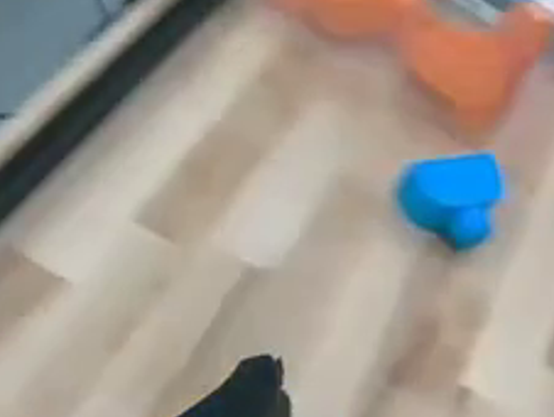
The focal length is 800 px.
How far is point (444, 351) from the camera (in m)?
0.493
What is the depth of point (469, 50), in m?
0.526
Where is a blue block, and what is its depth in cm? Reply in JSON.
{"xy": [452, 187], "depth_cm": 52.0}
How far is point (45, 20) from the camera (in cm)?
156.7
